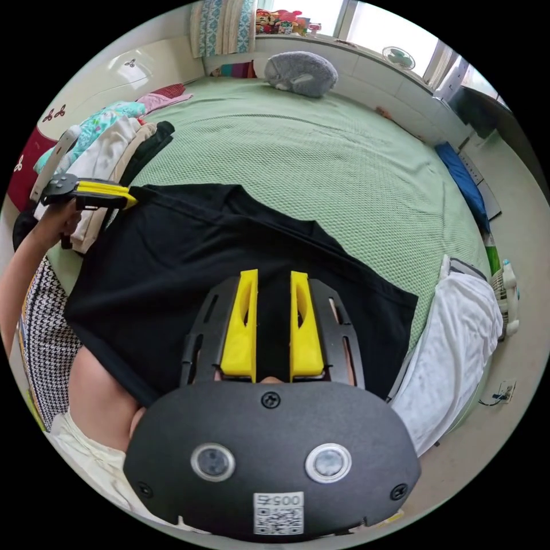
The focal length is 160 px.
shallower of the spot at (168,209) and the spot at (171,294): The spot at (171,294).
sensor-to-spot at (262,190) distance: 9 inches.
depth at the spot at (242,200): 9 inches.
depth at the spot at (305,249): 8 inches.
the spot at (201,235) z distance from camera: 8 inches.
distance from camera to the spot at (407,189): 11 inches.
